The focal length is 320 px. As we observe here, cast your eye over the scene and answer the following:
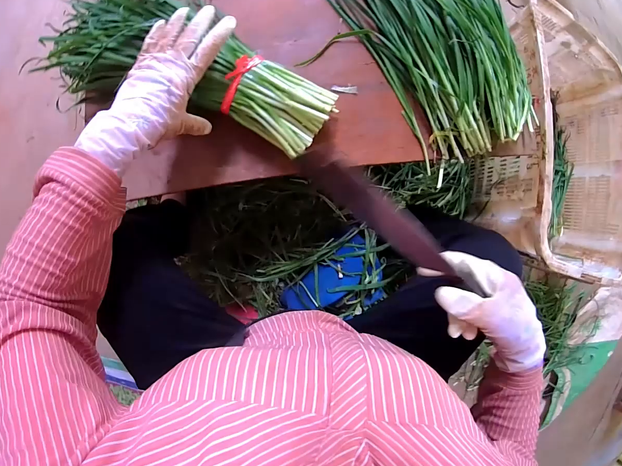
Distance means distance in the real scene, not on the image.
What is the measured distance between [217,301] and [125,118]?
0.545 meters

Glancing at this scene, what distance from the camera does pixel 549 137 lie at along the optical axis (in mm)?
467

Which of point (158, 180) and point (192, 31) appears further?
point (158, 180)

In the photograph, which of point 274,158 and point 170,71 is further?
point 274,158

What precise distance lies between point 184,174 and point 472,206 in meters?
0.729

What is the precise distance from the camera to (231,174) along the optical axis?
41.8 centimetres

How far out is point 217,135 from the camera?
15.72 inches

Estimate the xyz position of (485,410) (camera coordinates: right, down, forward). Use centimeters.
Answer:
(21.4, 21.2, 29.7)

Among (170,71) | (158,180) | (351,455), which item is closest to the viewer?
(351,455)

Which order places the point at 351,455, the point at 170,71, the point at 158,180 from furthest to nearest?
1. the point at 158,180
2. the point at 170,71
3. the point at 351,455

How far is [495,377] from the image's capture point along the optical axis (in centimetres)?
29.8

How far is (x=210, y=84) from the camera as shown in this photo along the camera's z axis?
1.103 feet

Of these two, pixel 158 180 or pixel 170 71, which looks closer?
pixel 170 71

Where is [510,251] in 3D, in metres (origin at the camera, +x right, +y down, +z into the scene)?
(0.261, 0.024, 0.357)

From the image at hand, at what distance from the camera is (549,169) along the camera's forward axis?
1.531 ft

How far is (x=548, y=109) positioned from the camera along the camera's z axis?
0.463m

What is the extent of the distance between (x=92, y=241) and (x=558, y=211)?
1.204 metres

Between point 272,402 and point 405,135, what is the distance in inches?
15.83

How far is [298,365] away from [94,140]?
0.259 m

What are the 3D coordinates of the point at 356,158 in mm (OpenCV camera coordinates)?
(65, -104, 436)

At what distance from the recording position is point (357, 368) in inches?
9.23

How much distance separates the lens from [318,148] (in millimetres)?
428

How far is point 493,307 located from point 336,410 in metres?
0.177
